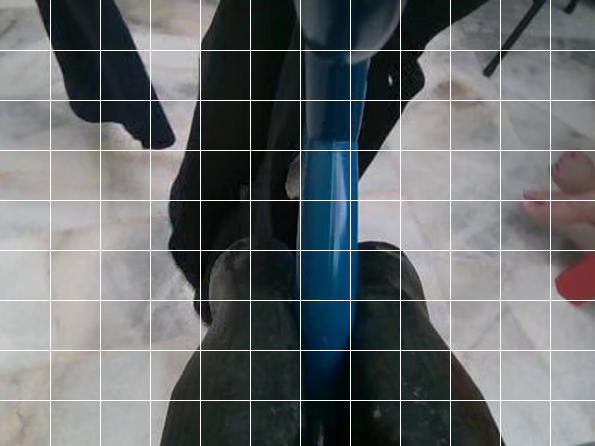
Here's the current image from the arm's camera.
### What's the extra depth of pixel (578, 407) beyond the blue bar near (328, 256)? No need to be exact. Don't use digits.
seventy-nine centimetres

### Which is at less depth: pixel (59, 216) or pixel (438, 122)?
pixel (59, 216)

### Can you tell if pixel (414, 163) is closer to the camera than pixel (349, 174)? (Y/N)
N

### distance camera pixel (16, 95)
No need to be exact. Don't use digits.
one hundred four centimetres

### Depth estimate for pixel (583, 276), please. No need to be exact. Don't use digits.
ninety-three centimetres

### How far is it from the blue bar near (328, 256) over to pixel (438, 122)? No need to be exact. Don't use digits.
one hundred sixteen centimetres

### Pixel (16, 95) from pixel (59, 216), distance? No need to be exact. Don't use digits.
thirty-three centimetres

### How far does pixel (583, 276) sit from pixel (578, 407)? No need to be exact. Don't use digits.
twenty-three centimetres

